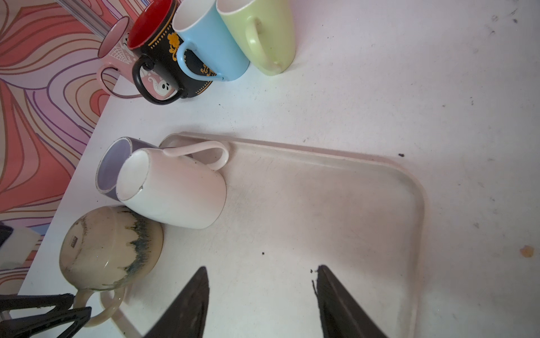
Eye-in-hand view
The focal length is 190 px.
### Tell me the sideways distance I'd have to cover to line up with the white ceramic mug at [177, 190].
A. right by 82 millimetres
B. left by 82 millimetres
B.

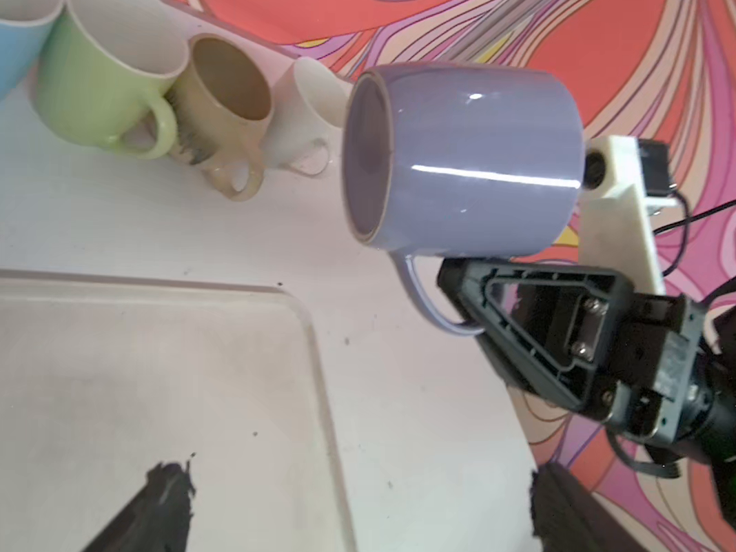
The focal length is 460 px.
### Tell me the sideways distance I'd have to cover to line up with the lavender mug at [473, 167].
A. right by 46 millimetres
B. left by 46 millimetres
A.

